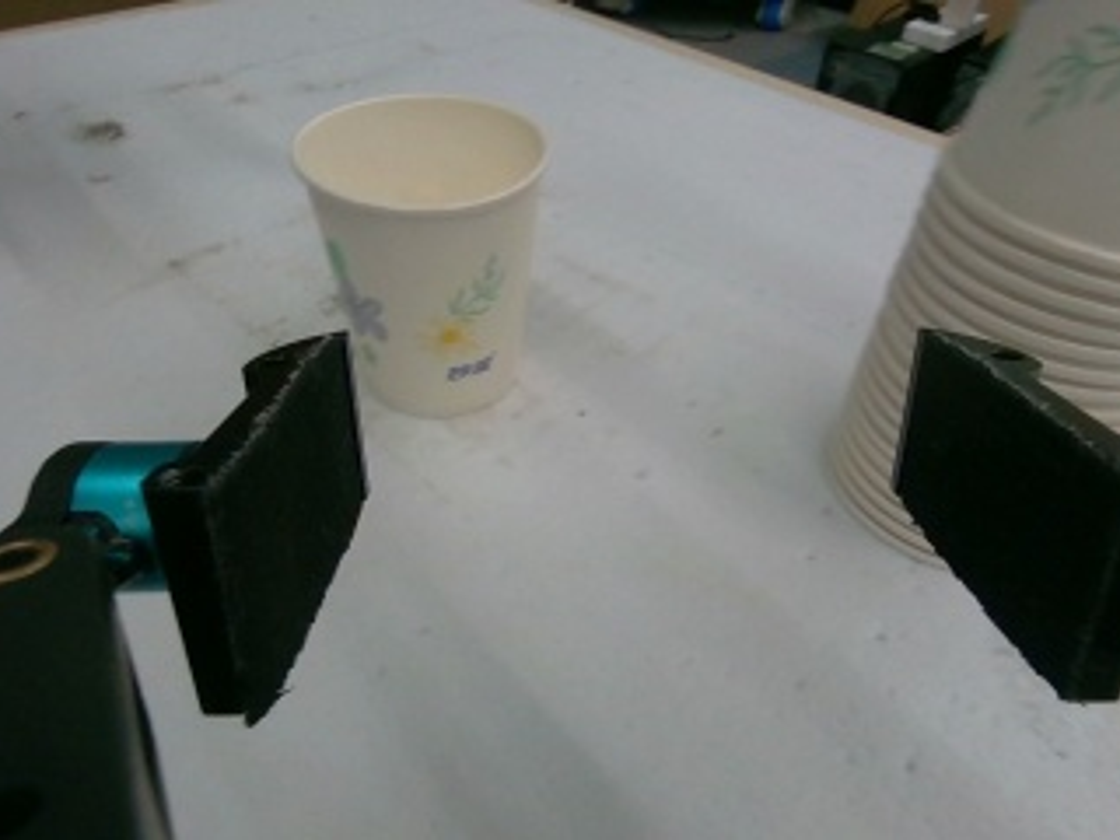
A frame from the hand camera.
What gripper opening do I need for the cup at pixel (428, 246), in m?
Approx. 0.056 m
